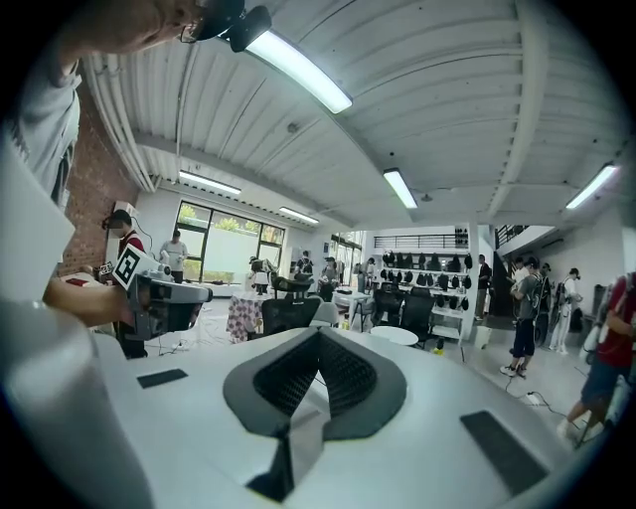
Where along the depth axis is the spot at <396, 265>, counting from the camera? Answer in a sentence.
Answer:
I'd estimate 3.32 metres.
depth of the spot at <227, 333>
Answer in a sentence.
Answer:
It's 2.08 metres away.
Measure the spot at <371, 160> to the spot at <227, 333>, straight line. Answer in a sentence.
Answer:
The distance is about 3.33 metres.
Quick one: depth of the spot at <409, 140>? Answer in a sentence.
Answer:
Its depth is about 1.40 metres.
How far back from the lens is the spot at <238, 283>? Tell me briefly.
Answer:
About 4.47 metres.
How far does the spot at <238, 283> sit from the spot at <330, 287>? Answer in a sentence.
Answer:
It comes to 3.05 metres.
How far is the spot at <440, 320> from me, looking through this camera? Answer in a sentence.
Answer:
The depth is 2.89 metres.
